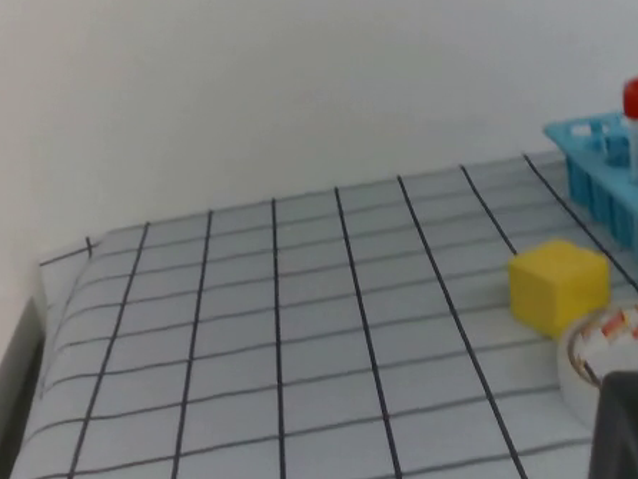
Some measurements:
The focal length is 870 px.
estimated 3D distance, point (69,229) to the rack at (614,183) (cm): 43.6
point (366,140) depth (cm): 69.8
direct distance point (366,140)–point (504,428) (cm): 33.9
